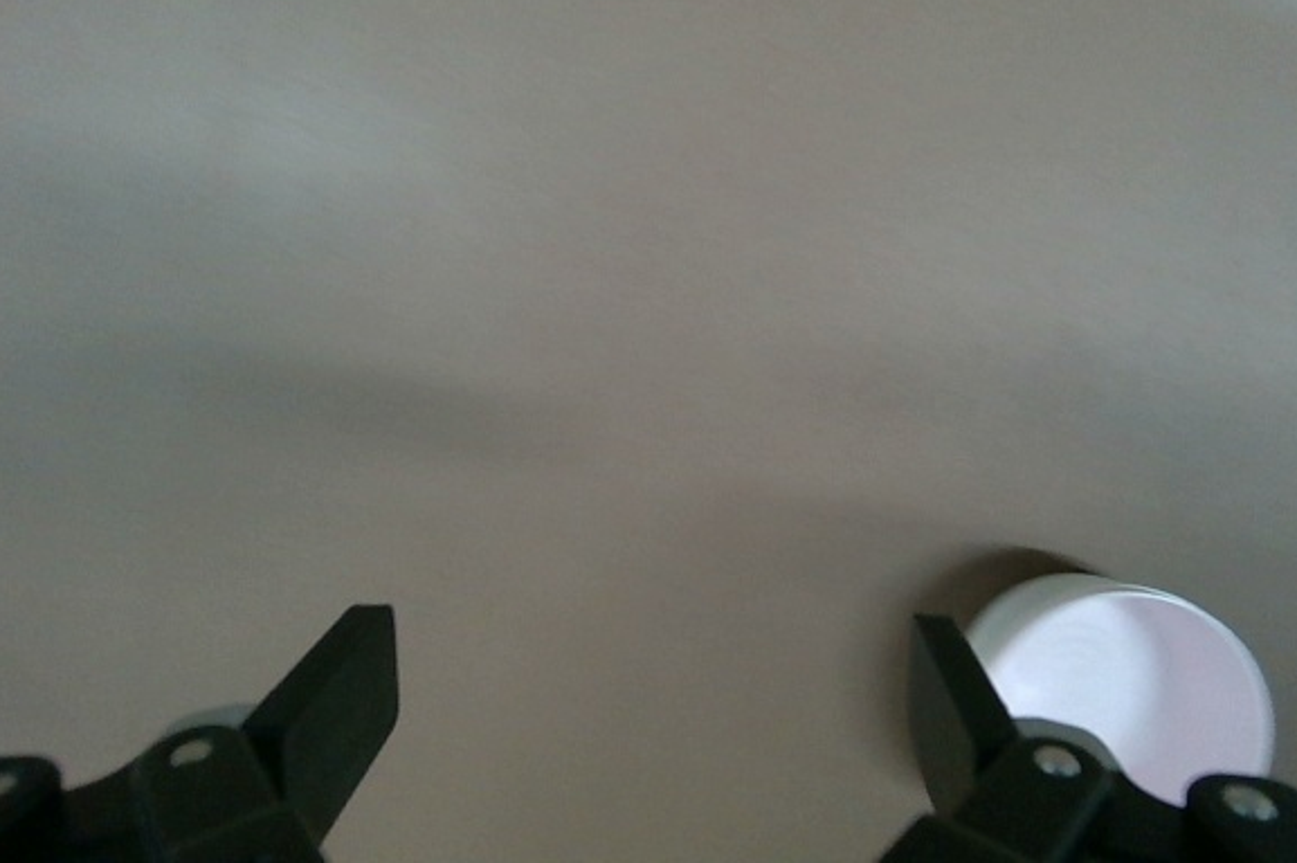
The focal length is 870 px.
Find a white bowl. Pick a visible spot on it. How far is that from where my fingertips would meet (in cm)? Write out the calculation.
Where the fingertips would meet: pixel (653, 662), depth ≈ 16.4 cm
White bowl: pixel (1003, 610), depth ≈ 35.8 cm
Ahead = object depth − fingertip depth = 35.8 − 16.4 = 19.4 cm
Right of the fingertips ≈ 13.2 cm
Down from the fingertips ≈ 5.2 cm
Straight-line distance = √(ahead² + right² + down²) = √(19.4² + 13.2² + 5.2²) = 24.0 cm
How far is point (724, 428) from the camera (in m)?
0.36
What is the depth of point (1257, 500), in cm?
37.3
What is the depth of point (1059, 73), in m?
0.36
